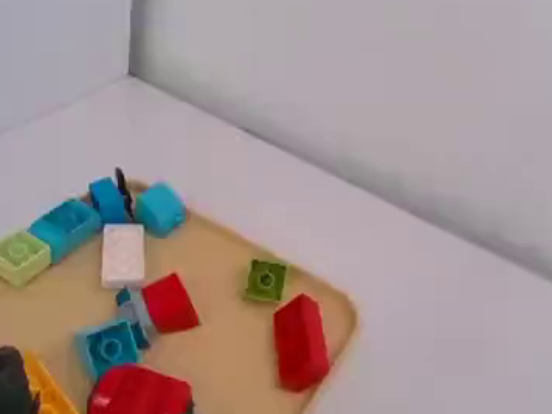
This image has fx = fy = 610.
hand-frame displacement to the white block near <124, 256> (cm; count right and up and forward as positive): [-16, -21, 33]
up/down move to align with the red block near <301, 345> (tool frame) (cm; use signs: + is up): -24
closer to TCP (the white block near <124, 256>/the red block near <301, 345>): red block
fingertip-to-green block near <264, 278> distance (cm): 41
